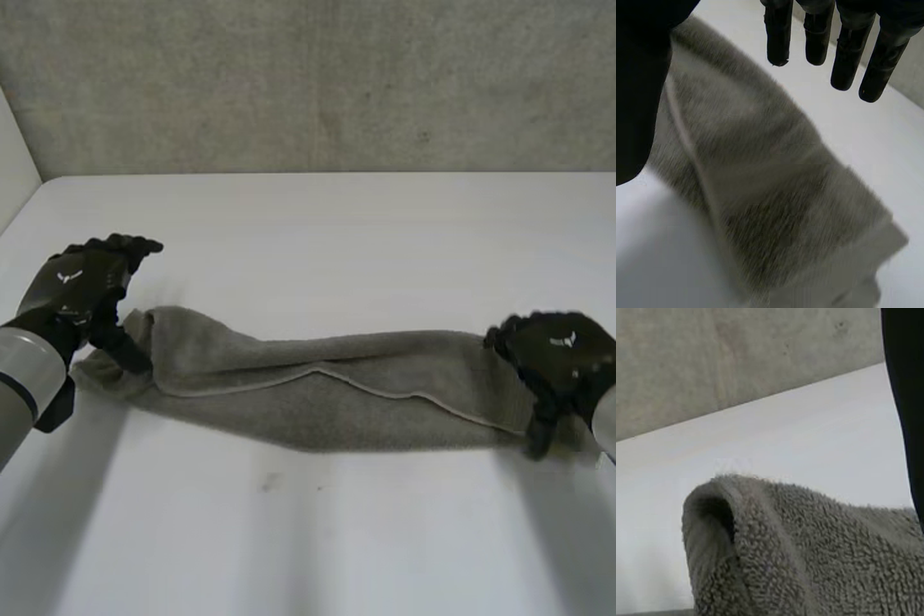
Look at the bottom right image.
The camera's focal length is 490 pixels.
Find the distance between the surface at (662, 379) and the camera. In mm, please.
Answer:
Approximately 672 millimetres.
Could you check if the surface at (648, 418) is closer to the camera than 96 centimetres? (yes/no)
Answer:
Yes.
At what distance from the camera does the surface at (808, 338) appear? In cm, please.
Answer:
Approximately 75 centimetres.
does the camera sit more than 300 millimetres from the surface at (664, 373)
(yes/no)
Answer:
Yes.
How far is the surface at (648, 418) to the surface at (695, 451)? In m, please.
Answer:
Approximately 0.15 metres.
